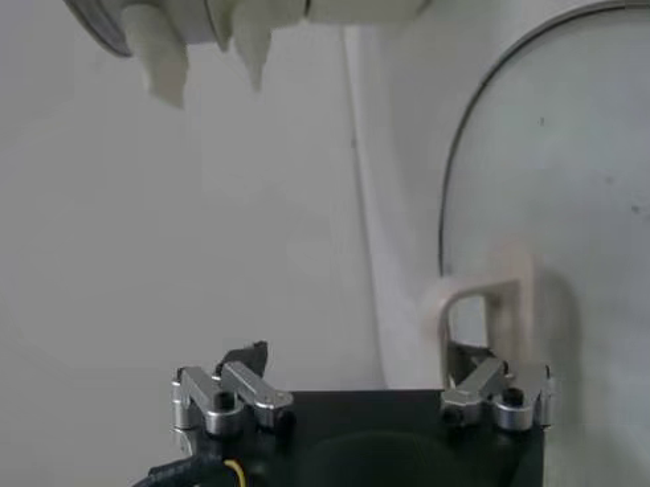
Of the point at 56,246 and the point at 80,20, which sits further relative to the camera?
the point at 56,246

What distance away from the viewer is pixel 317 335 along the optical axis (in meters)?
0.640

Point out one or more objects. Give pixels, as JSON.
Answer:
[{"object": "glass lid", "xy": [620, 199]}]

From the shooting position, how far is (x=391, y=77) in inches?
16.04

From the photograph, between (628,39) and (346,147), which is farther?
(346,147)

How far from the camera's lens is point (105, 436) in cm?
62.7

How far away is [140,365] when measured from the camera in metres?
0.616

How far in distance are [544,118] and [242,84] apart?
0.460 m

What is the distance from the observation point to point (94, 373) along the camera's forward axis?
0.610 m

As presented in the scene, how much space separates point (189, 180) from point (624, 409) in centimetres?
53.4

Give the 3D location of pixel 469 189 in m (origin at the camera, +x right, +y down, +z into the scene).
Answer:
(0.092, -0.034, 0.276)

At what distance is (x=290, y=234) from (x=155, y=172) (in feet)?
0.646

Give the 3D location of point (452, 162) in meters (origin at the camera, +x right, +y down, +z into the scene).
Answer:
(0.087, -0.056, 0.296)

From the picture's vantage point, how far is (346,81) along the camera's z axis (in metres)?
0.590

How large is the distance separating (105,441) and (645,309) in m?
0.694

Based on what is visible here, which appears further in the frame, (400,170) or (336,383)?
(336,383)

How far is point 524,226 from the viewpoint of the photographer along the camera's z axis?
0.730ft

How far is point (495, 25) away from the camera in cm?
22.4
